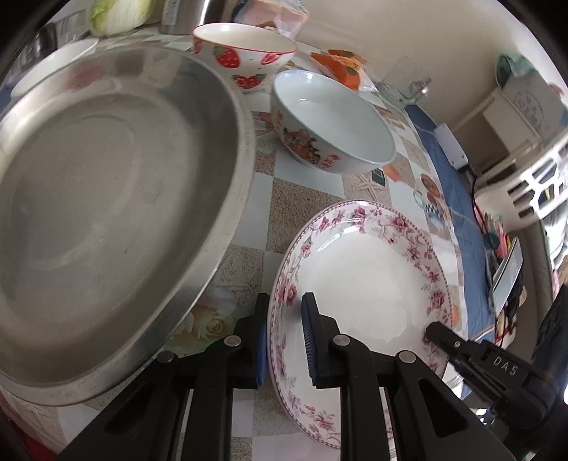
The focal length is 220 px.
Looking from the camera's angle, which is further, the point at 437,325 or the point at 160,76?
the point at 437,325

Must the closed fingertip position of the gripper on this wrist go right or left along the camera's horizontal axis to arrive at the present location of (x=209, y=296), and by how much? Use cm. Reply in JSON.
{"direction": "left", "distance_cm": 4.2}

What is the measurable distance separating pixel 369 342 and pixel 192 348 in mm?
121

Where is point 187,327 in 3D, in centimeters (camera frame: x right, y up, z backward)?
(-5.3, -4.7, -10.7)

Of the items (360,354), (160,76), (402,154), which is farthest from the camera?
(402,154)

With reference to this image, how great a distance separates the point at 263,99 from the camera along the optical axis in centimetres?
19.8

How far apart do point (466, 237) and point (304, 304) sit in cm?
34.9

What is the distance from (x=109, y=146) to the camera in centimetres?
9.4

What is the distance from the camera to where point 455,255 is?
0.777ft

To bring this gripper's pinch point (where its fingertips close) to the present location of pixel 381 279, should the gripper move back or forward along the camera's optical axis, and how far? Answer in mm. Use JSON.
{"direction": "forward", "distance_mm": 29}

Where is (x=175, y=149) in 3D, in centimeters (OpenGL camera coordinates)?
(-6.5, 5.7, -11.1)

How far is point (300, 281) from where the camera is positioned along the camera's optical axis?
132 millimetres

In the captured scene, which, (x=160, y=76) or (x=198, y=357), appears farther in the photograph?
(x=160, y=76)

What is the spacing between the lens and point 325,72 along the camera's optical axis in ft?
0.914

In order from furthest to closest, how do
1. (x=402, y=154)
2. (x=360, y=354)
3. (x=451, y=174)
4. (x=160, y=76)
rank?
(x=451, y=174)
(x=402, y=154)
(x=160, y=76)
(x=360, y=354)

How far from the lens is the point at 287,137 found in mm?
138

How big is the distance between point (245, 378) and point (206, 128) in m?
0.127

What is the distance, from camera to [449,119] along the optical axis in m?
0.435

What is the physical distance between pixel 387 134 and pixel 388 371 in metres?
0.187

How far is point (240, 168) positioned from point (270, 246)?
67 millimetres

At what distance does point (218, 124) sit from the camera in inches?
4.03

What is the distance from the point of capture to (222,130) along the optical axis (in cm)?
10.0

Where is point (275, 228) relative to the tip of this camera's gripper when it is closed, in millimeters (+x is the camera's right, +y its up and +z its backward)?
(-5, 45, -18)

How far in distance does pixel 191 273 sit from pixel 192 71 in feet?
0.445

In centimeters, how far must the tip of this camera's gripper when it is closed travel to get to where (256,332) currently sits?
4.6

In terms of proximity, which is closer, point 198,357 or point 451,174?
point 198,357

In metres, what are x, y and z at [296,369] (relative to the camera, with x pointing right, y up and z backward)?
(0.008, -0.075, -0.114)
